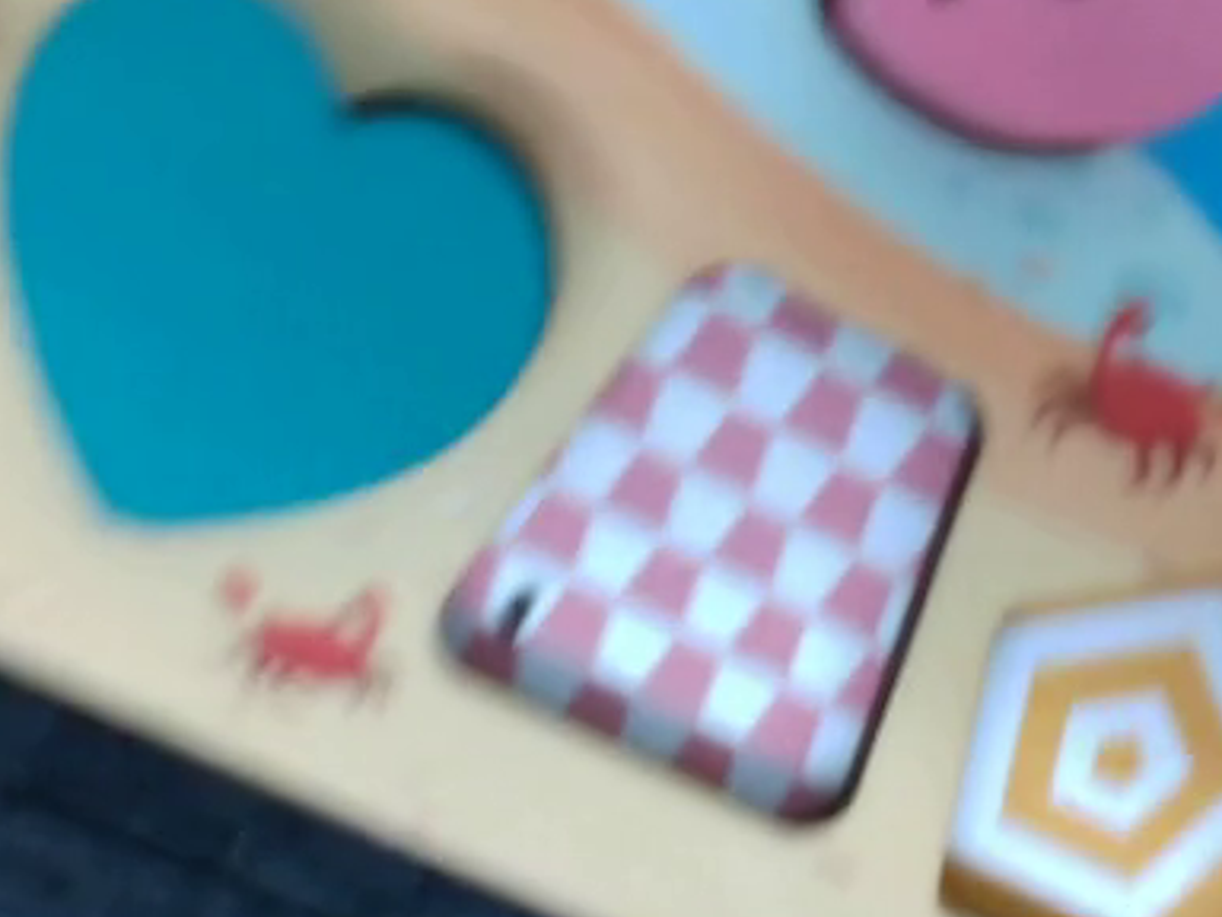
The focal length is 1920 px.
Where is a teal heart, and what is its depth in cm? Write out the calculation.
Pixel: (256, 243)
Opposite edges: (22, 301), (507, 147)
Size in pixels = sqrt((507 - 22)**2 + (301 - 147)**2) = 509 px
Physical size ~ 3.0 cm
Depth = focal length * physical size / size in pixels = 1920 * 3.0 / 509 = 11.3 cm
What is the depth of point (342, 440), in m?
0.12
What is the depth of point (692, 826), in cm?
13.4
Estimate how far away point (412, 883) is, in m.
0.14
